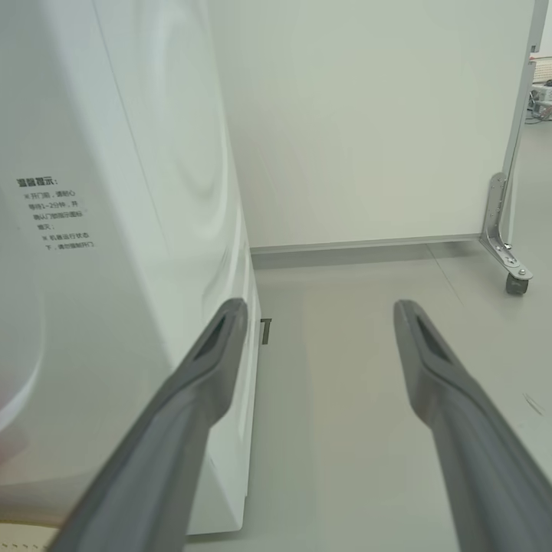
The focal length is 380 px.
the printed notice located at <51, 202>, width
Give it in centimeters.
Around 3.5 centimeters.
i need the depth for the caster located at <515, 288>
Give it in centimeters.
Around 88.1 centimeters.
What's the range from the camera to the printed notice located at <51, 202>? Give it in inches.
Around 8.4 inches.
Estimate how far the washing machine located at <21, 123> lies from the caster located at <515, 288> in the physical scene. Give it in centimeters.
Around 94.7 centimeters.
